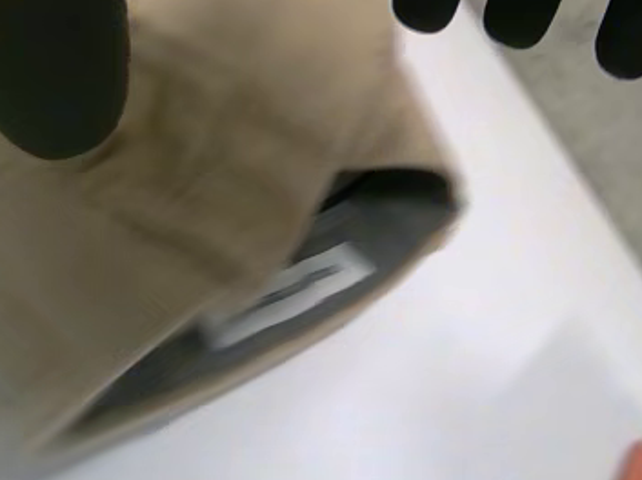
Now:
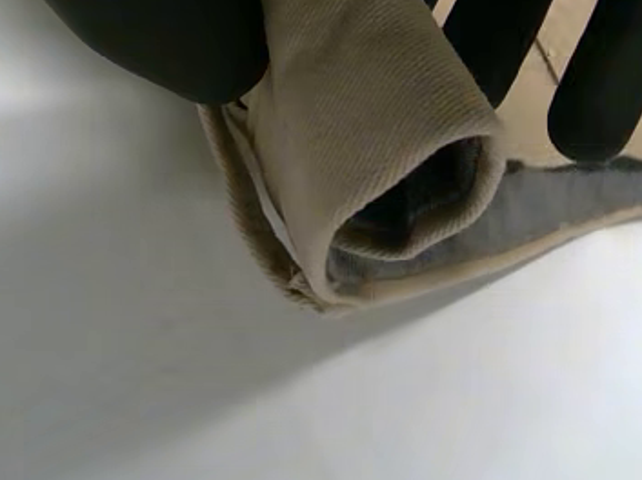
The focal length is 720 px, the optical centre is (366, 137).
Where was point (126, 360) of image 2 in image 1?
out of view
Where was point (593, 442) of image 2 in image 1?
out of view
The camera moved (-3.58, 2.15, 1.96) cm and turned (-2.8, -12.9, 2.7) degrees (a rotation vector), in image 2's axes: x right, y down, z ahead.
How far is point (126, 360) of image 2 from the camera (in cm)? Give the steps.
Same point in image 1: out of view, so can't triangulate
Estimated depth ≈ 13.7 cm
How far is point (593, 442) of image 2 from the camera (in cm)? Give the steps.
Same point in image 1: out of view, so can't triangulate
Estimated depth ≈ 19.6 cm
